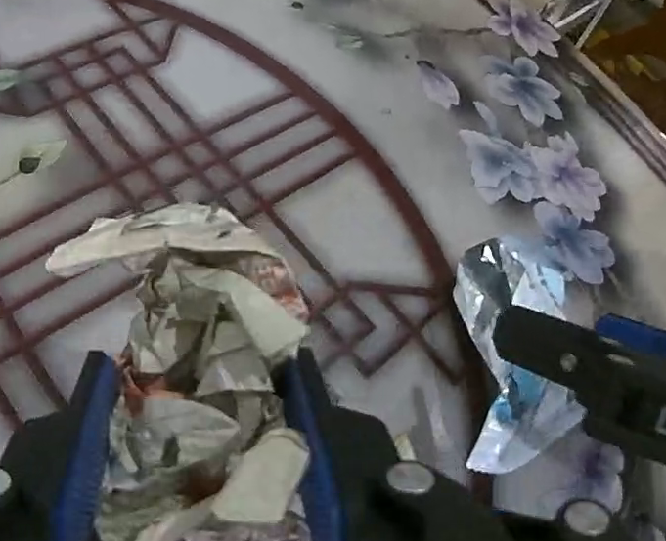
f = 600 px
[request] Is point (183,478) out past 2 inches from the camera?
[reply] Yes
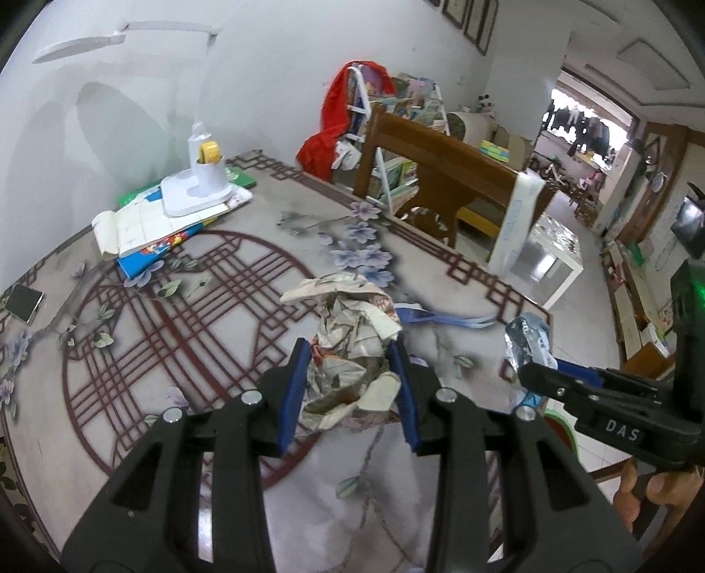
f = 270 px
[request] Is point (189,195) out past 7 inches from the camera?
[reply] Yes
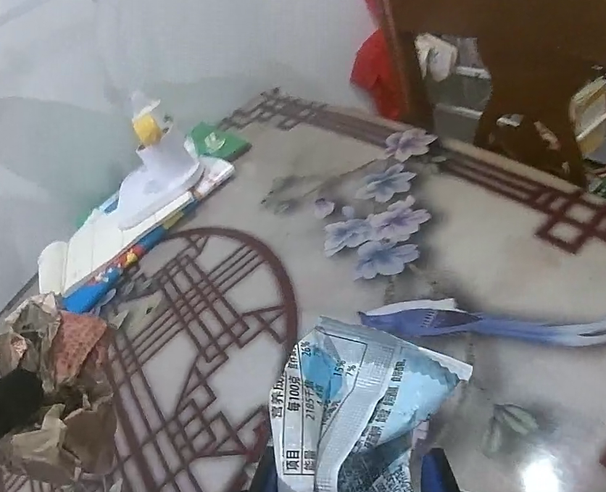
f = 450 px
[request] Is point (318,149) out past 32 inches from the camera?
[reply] No
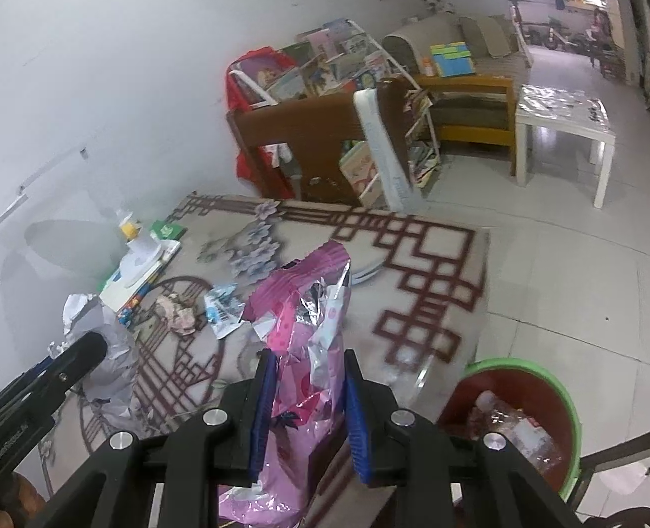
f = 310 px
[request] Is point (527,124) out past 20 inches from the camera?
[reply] Yes
